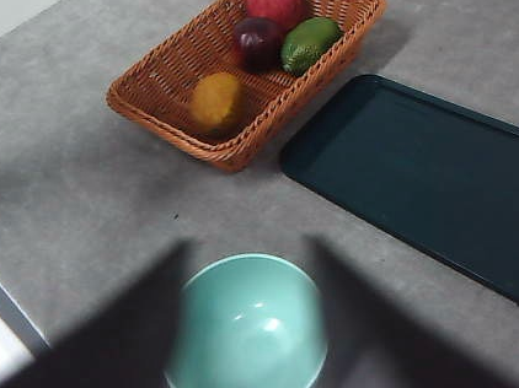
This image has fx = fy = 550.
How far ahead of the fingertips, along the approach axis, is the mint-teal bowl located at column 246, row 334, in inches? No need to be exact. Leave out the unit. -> 9
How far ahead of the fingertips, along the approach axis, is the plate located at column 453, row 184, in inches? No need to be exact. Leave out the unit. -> 13
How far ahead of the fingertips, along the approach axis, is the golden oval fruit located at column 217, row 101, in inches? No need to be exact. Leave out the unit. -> 16
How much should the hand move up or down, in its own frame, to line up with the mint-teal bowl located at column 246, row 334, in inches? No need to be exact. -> down: 9
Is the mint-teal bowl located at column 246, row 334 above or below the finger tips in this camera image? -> Below
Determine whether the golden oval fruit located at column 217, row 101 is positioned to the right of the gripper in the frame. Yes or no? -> No
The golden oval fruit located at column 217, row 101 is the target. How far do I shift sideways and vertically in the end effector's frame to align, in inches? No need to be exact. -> left: 1 / down: 4
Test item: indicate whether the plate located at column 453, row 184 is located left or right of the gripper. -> right
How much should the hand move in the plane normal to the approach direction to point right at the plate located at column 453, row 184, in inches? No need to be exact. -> right: 7 / down: 6
